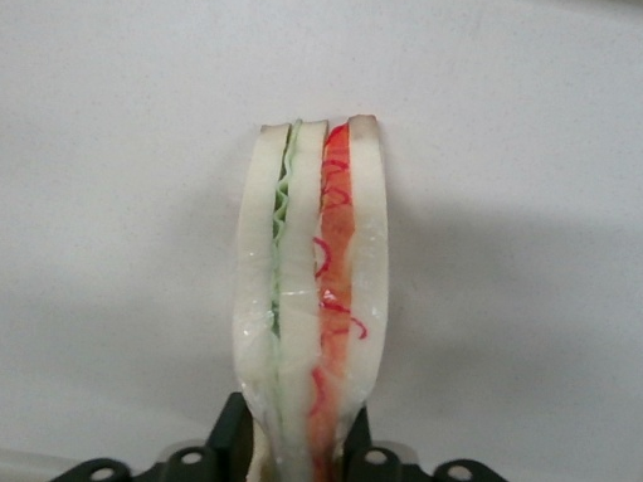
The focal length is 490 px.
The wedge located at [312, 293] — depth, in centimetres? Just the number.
15
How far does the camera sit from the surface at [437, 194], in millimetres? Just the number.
201
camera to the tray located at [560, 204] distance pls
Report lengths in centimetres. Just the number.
20
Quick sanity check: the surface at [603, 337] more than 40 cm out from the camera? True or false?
False.
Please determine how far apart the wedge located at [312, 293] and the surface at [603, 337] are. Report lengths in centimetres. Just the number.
15
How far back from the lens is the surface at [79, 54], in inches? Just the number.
8
